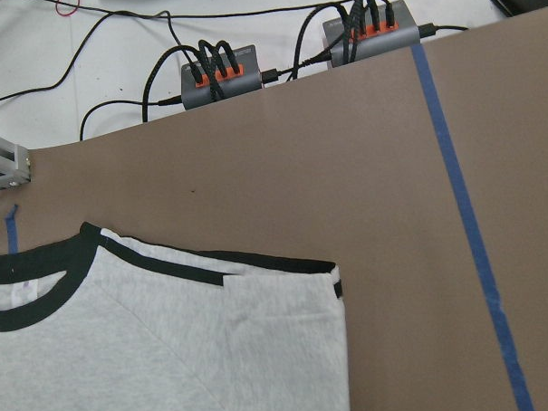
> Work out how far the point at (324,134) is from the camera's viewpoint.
About 360 millimetres.
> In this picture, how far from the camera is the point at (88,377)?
About 351 millimetres.
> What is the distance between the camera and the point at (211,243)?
About 359 millimetres.
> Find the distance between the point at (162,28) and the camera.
About 547 millimetres.
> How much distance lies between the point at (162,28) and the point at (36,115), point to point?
About 206 millimetres.
